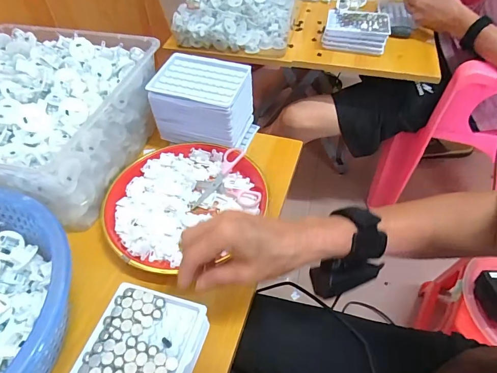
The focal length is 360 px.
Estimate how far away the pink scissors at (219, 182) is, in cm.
51.9
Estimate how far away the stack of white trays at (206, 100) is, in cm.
56.1
